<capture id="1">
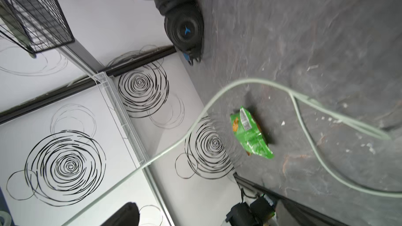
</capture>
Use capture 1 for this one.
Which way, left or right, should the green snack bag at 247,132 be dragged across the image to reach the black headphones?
Left
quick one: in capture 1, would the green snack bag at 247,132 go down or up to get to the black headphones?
Up
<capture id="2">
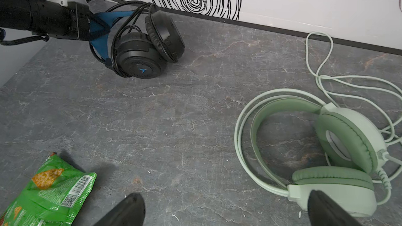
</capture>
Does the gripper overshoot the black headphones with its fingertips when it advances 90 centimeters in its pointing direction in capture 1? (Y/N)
Y
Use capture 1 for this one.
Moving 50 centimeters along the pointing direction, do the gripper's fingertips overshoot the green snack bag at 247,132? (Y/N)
Y
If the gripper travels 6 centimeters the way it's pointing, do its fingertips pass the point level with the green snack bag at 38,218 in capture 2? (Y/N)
N
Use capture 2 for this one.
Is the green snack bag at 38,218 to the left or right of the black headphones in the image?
Left
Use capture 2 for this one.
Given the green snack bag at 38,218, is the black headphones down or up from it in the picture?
Up
